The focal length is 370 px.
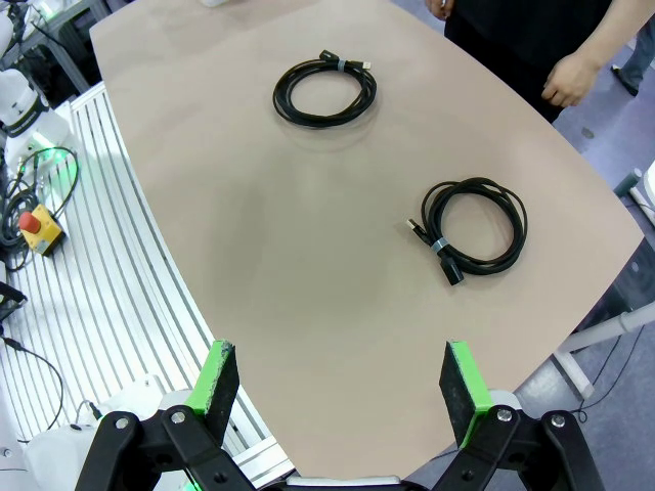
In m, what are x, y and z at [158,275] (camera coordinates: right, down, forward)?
(-0.303, 0.039, 0.605)

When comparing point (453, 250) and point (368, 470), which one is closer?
point (368, 470)

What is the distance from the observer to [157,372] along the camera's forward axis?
54.1 cm

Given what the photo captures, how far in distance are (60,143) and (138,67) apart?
33.6 cm

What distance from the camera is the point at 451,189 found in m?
0.450

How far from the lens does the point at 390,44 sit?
58.6 centimetres

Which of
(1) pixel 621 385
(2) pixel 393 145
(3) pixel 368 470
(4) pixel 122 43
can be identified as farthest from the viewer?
(1) pixel 621 385

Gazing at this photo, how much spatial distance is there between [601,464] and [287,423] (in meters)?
1.491

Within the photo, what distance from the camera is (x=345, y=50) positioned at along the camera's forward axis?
583 mm

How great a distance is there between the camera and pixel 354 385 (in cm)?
38.6

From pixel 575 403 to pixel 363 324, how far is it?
4.227 feet

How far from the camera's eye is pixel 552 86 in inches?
22.26

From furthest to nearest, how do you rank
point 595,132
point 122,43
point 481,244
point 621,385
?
point 595,132
point 621,385
point 122,43
point 481,244

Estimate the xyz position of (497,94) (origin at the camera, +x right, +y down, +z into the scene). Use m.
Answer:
(0.284, -0.267, 0.532)

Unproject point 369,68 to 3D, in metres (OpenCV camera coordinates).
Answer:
(0.068, -0.307, 0.552)

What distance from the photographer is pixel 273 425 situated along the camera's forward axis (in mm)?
372

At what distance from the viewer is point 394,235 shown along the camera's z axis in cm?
44.8

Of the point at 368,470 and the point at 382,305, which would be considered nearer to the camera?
the point at 368,470

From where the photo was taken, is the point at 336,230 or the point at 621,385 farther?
the point at 621,385

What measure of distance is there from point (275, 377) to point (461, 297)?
23.4 centimetres

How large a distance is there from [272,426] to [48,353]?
1.731 feet

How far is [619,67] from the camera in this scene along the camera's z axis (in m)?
1.864

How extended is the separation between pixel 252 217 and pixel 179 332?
0.827 feet
